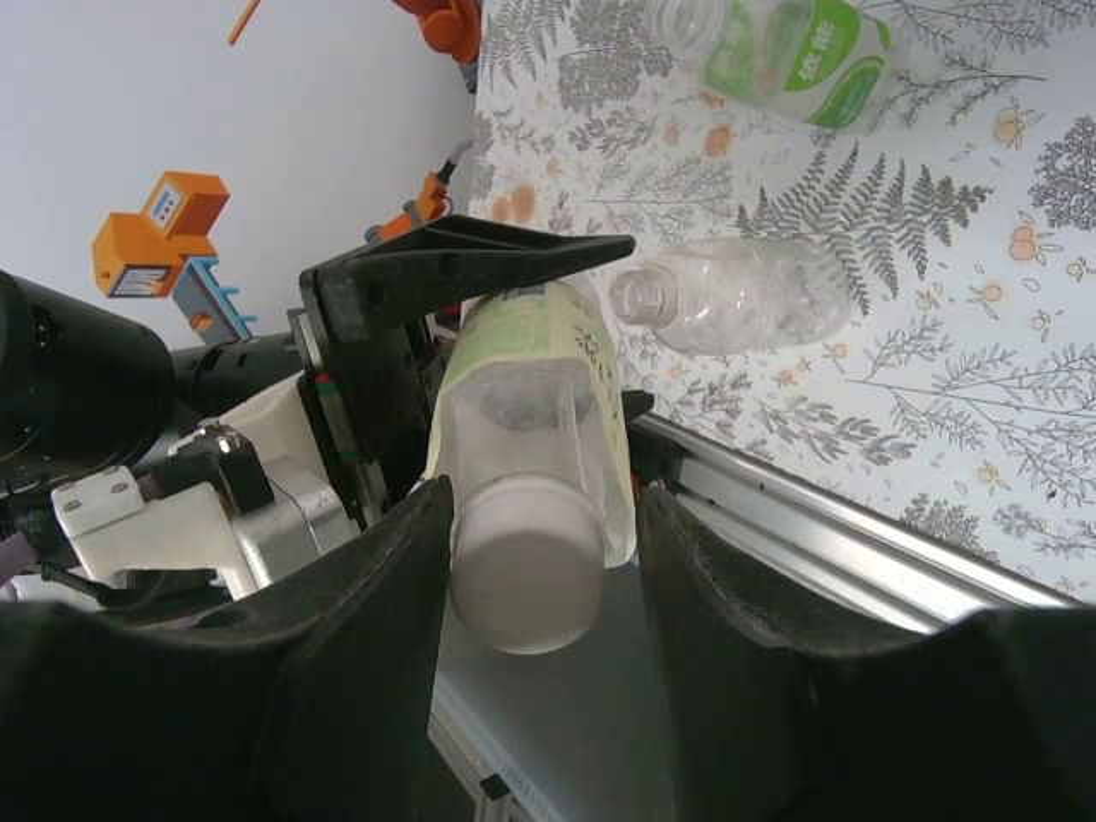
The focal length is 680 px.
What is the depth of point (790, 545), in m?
0.462
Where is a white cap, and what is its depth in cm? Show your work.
Position in the image: (531, 540)
Edge pixels: (516, 653), (539, 475)
Apparent size = √((539 − 516)² + (653 − 475)²) = 179 px
Real size ≈ 3.4 cm
Depth = focal length × real size ÷ apparent size = 680 × 3.4 ÷ 179 = 12.9 cm
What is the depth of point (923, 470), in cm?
38.4
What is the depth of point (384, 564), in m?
0.095
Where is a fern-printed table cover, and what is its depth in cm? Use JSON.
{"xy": [946, 411], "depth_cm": 37.0}
